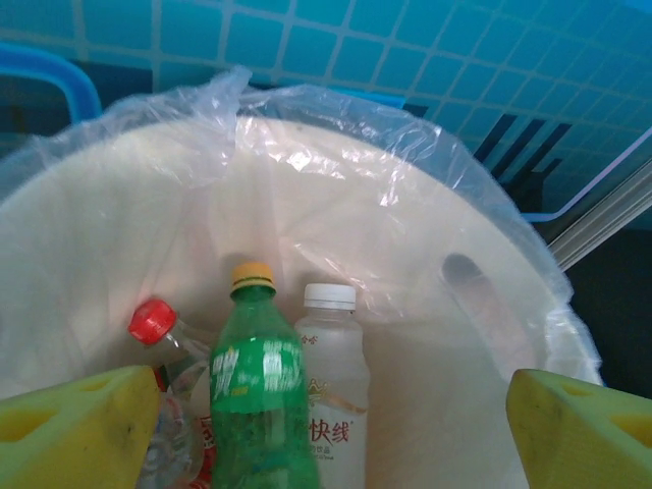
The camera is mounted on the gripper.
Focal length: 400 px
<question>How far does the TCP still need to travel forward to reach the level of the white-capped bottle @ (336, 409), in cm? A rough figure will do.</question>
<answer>Around 13 centimetres.</answer>
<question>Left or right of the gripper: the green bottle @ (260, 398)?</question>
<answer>Left.</answer>
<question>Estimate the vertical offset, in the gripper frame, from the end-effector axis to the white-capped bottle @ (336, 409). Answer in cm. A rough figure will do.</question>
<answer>15 centimetres down.</answer>
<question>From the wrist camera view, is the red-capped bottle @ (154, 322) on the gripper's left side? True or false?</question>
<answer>True.</answer>
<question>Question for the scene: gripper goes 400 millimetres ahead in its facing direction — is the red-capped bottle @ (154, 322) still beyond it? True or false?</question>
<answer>False.</answer>
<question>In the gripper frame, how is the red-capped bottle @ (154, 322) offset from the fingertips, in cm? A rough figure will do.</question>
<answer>12 centimetres left, 10 centimetres down and 15 centimetres forward.</answer>
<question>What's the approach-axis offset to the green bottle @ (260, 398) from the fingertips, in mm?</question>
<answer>Around 90 millimetres.</answer>
